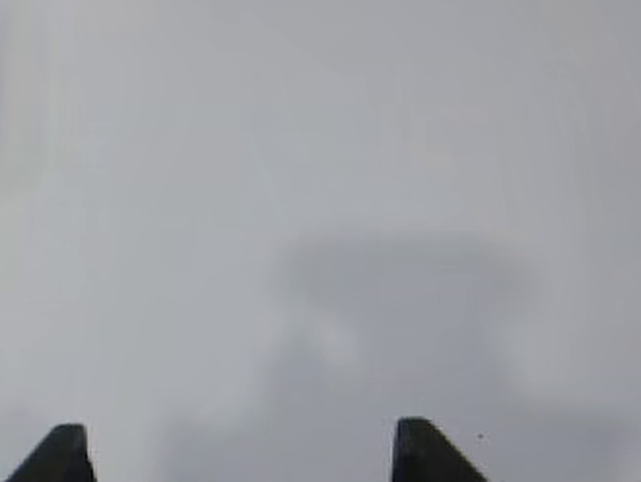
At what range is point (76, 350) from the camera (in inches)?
14.91

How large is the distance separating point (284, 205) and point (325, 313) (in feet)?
0.198

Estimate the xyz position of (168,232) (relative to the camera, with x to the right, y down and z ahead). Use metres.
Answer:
(-0.068, -0.004, 0.419)

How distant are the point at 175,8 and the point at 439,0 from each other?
142 mm

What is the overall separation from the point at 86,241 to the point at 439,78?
0.198 metres

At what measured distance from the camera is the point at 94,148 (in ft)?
1.456

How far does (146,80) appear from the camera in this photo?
18.65 inches

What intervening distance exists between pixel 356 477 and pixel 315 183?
0.145m

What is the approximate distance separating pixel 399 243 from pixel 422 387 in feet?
0.236

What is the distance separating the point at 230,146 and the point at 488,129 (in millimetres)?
126

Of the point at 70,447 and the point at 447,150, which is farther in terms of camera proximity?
the point at 447,150

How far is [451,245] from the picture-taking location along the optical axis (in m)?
0.428

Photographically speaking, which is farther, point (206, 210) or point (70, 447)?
point (206, 210)

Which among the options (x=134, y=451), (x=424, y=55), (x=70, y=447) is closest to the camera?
(x=70, y=447)

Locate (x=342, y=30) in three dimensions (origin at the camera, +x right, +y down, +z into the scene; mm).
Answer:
(11, -110, 508)

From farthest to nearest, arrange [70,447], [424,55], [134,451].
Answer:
[424,55] → [134,451] → [70,447]

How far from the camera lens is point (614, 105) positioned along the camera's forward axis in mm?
489

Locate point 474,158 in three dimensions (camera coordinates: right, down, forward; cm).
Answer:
(7.3, -3.9, 46.1)

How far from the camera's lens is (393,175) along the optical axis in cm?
45.0

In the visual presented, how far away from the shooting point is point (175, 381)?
375mm

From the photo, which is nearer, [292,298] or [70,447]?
[70,447]

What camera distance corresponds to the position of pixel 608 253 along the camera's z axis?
0.433m

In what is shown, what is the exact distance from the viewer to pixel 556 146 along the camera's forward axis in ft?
1.541
